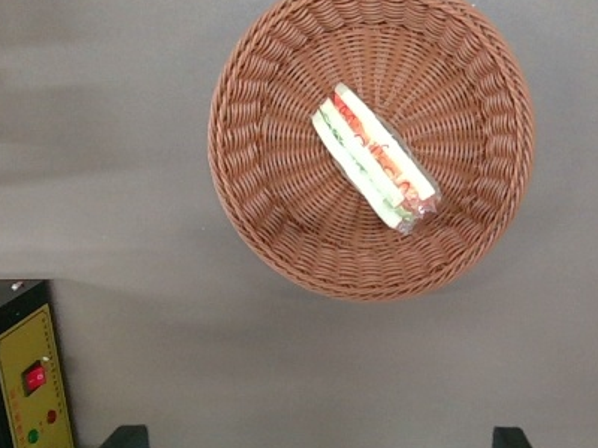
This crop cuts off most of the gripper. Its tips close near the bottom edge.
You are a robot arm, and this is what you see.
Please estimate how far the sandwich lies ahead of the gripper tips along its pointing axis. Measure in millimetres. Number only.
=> 337
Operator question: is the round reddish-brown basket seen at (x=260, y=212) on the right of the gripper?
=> No
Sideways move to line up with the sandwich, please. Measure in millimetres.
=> right: 20
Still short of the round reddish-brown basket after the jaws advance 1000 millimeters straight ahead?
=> No
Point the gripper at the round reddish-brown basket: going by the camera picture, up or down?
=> up
